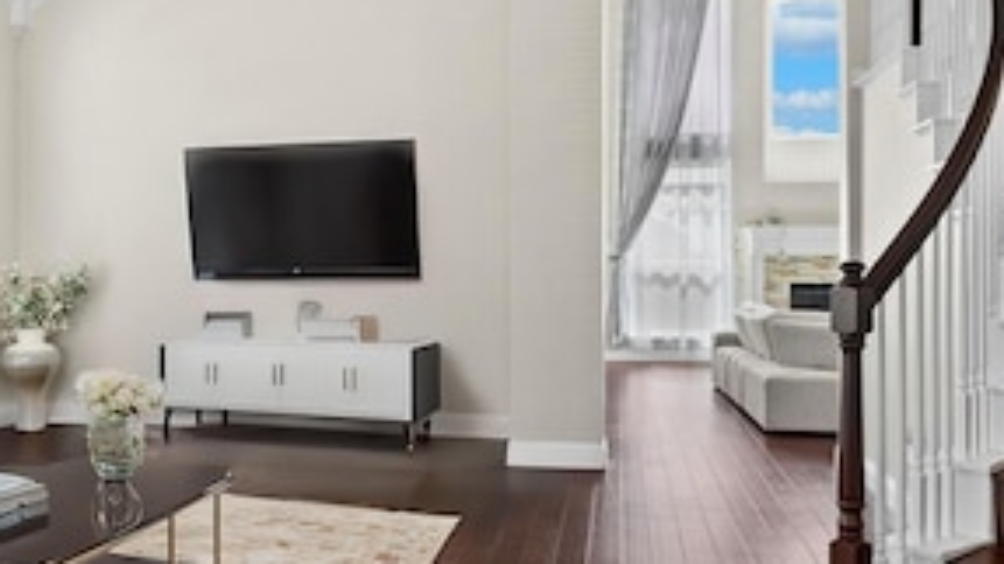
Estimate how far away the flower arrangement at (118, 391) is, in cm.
290.4
